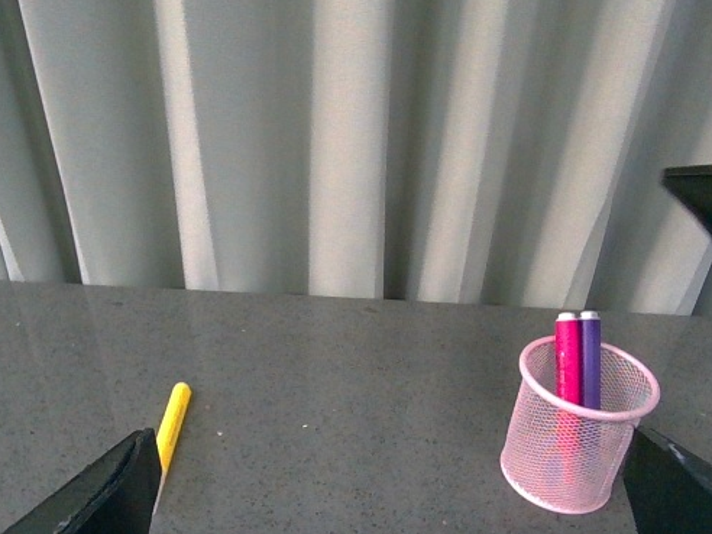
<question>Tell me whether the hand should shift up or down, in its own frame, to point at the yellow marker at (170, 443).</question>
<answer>down</answer>
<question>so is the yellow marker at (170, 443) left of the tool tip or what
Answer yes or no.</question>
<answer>yes</answer>
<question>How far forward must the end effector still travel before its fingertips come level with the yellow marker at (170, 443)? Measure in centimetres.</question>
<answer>26.2</answer>
